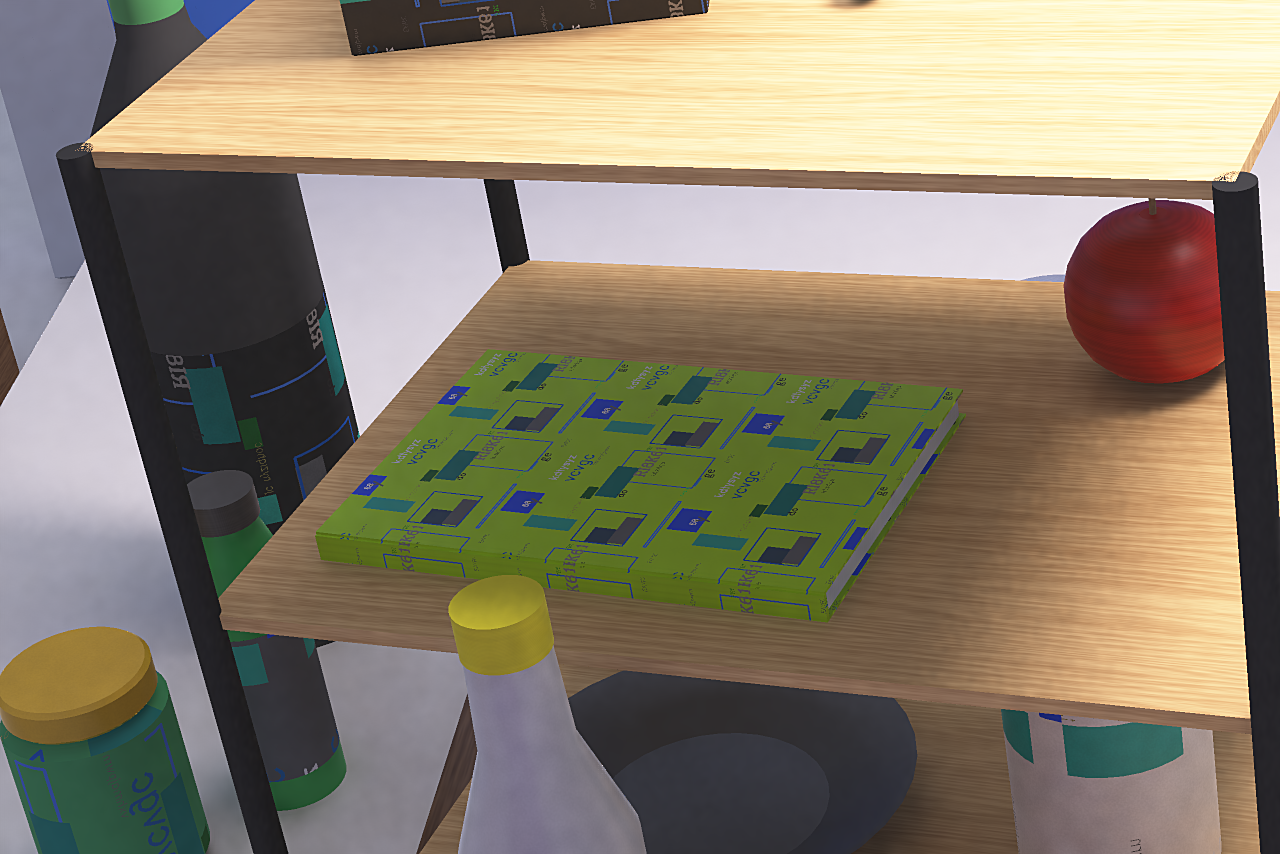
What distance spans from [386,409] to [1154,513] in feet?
1.012

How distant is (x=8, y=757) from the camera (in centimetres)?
116.7

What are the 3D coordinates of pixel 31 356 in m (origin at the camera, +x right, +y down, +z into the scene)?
(-0.338, -0.039, 1.643)

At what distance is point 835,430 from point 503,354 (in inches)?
6.05

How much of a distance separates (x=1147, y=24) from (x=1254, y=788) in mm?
365

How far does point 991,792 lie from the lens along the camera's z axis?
115.5 cm

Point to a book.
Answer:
(650,481)

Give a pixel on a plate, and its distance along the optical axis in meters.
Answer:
(748,762), 1.190 meters

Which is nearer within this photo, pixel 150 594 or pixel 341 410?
pixel 341 410

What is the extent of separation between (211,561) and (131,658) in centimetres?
5.0

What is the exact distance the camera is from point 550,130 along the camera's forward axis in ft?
2.919

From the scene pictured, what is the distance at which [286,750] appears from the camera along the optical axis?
47.89 inches

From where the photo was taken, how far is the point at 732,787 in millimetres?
1178

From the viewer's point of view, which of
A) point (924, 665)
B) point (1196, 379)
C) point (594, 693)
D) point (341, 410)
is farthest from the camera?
point (341, 410)

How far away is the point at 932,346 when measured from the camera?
1.104 metres

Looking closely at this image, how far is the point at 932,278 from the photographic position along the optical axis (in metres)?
1.152

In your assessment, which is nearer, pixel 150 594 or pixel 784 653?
pixel 784 653

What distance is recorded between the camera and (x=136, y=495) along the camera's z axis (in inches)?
58.49

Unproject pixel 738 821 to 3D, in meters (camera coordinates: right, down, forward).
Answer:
(0.039, 0.154, 1.158)
